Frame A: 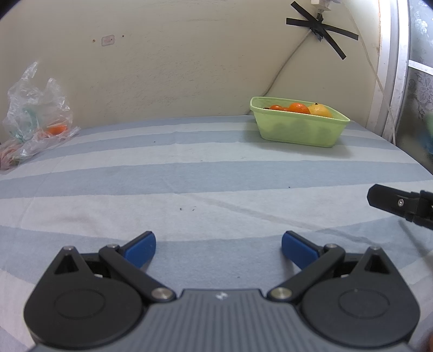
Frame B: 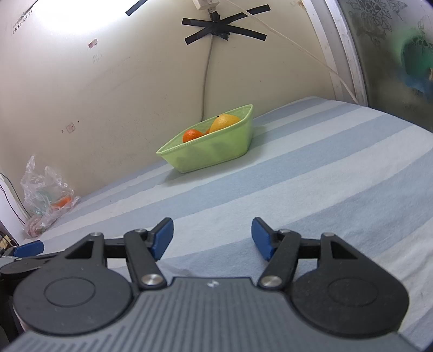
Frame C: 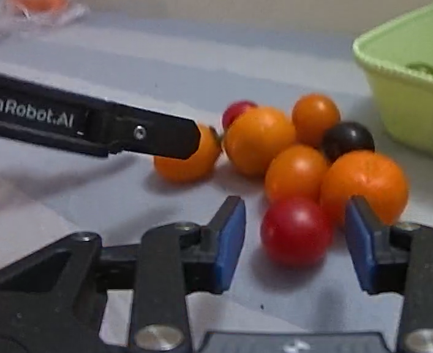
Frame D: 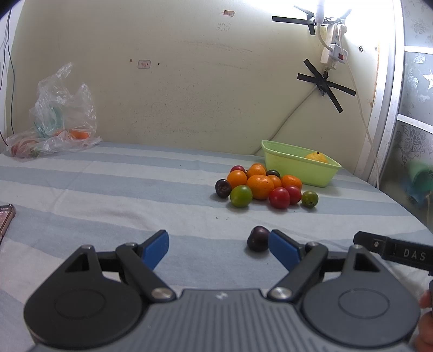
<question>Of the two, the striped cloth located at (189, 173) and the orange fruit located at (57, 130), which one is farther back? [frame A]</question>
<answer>orange fruit</answer>
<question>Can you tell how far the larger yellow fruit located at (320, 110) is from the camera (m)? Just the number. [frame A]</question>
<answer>0.289</answer>
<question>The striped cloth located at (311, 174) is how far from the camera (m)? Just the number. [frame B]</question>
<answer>0.193</answer>
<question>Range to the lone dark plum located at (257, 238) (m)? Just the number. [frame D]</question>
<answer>0.186</answer>
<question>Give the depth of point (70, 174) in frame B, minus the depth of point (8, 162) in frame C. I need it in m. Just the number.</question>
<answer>0.262</answer>
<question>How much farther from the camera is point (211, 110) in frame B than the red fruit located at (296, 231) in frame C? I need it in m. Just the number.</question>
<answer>0.306</answer>
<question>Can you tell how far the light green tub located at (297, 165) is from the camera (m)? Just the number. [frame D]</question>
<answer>0.358</answer>
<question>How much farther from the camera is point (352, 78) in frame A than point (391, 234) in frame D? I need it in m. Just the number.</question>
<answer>0.178</answer>
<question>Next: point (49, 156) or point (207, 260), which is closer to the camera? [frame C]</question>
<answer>point (207, 260)</answer>
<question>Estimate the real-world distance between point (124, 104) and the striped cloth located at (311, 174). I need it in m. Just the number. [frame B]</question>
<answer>0.466</answer>
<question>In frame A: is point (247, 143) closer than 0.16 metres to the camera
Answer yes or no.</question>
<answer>No</answer>
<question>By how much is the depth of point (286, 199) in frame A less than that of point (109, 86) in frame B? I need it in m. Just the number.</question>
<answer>0.249</answer>
